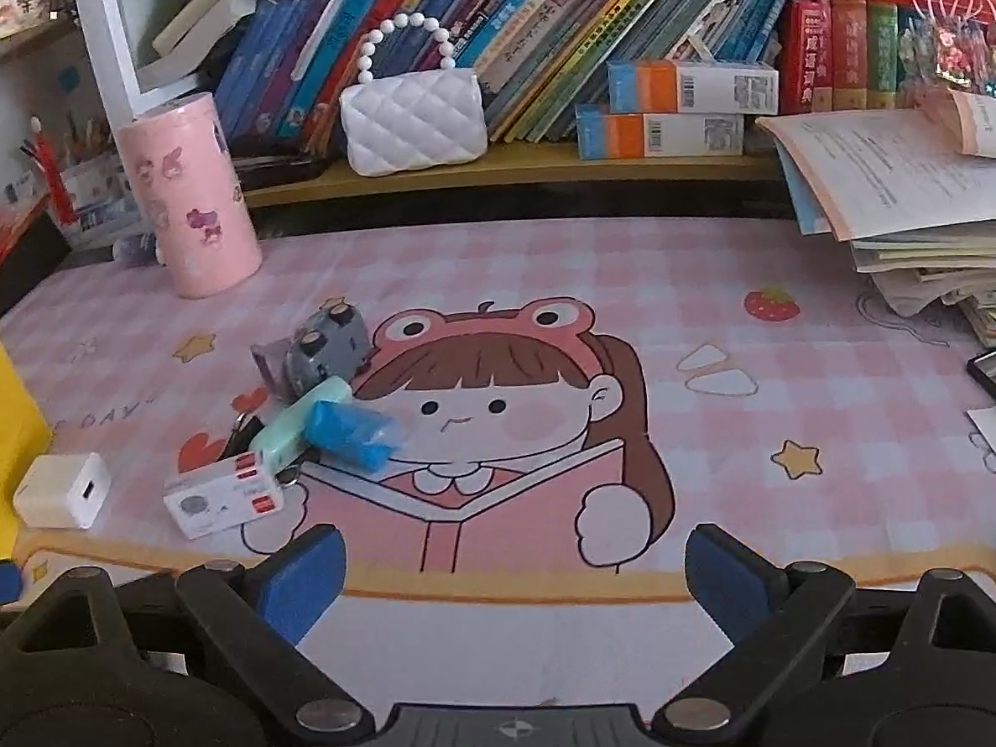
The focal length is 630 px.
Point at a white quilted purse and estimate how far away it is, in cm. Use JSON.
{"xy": [410, 119], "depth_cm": 50.8}
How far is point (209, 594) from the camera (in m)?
0.079
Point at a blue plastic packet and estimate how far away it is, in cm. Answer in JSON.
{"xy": [346, 430], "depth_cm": 29.6}
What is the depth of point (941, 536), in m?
0.228
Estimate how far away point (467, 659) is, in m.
0.222
